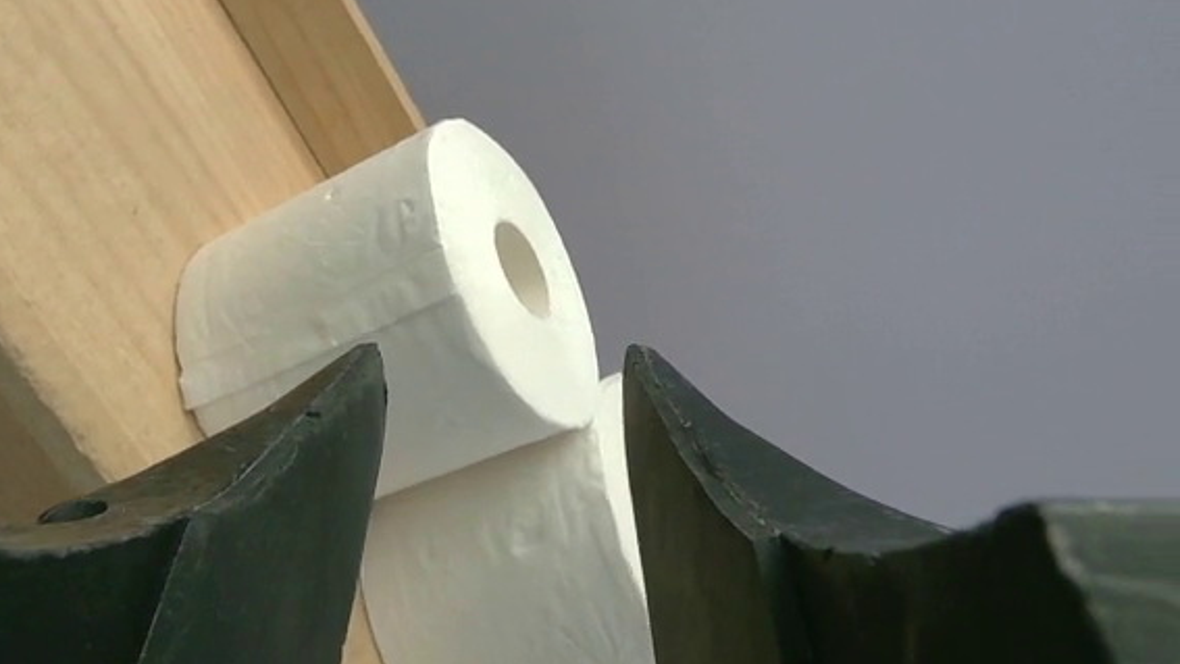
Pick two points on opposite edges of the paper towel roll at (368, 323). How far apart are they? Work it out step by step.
True size: about 14.2 cm
Opposite edges: (181, 391), (567, 253)
Size in the image = sqrt((567 - 181)^2 + (391 - 253)^2) = 410 px
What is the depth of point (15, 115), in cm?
24.0
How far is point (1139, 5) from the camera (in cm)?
50.3
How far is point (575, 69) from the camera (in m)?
0.608
